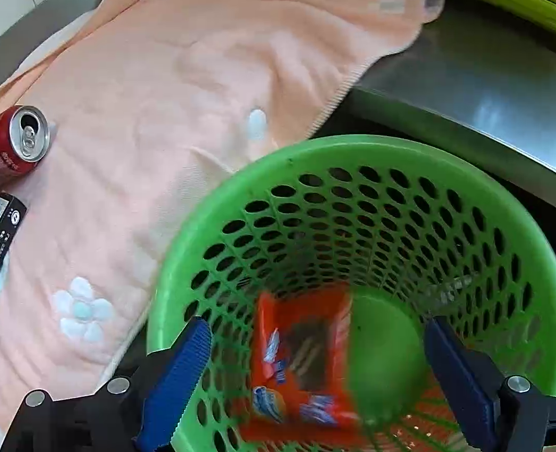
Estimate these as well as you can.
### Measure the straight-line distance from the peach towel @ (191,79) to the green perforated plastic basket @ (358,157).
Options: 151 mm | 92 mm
151 mm

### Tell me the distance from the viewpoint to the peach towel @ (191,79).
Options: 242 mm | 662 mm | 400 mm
242 mm

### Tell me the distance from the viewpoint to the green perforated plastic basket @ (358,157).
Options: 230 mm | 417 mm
230 mm

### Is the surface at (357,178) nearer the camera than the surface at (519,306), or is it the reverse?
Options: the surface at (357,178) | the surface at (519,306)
the surface at (519,306)

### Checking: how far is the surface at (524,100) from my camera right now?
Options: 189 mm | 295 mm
189 mm

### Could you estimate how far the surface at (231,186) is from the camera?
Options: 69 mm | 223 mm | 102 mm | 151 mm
223 mm

